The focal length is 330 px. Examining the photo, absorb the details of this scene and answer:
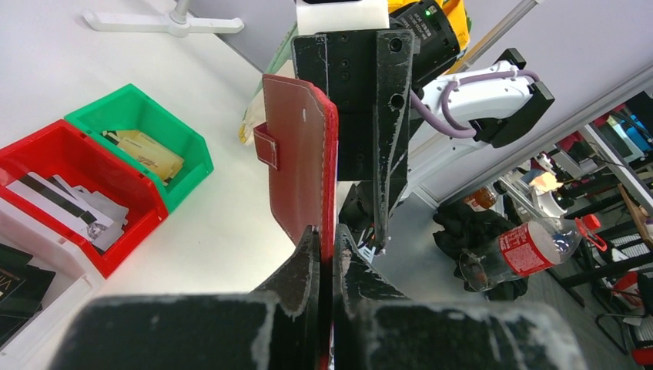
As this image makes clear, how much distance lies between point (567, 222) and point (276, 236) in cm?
61.1

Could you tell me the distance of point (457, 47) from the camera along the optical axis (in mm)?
268

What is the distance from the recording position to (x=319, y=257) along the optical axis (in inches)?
4.02

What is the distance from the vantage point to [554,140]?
775mm

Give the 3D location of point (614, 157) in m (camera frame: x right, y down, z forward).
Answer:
(0.744, -0.075, 0.868)

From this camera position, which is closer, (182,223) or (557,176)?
(182,223)

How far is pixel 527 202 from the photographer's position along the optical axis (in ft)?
4.51

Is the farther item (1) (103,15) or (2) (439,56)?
(1) (103,15)

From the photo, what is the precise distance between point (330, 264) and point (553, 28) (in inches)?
31.18

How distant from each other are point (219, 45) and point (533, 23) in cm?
69.9

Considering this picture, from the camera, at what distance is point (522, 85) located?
1.381ft

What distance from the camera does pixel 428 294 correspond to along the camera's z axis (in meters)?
0.77

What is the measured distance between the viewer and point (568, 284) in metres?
3.15

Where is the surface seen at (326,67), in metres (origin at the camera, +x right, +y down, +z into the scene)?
(-0.004, -0.072, 0.202)

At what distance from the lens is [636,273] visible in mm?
3349

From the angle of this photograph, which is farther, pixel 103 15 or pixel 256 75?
pixel 256 75

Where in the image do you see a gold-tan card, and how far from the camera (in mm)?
(145, 154), 541 mm

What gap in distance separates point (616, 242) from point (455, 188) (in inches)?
170.06
